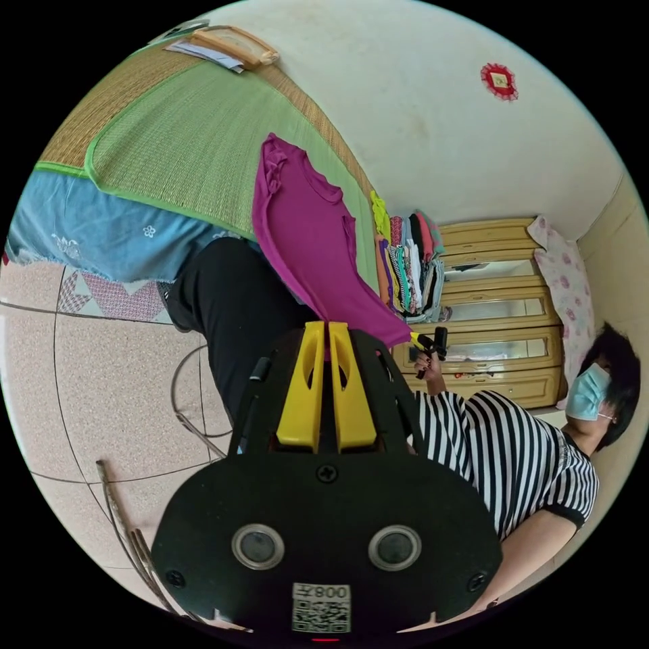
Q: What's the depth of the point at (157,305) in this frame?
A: It's about 28.8 in away.
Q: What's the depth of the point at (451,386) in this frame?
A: It's about 76.0 in away.
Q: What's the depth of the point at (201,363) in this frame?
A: It's about 36.8 in away.
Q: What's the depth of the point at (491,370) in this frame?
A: It's about 66.7 in away.
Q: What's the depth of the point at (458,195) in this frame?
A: It's about 57.4 in away.
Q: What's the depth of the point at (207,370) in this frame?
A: It's about 37.7 in away.
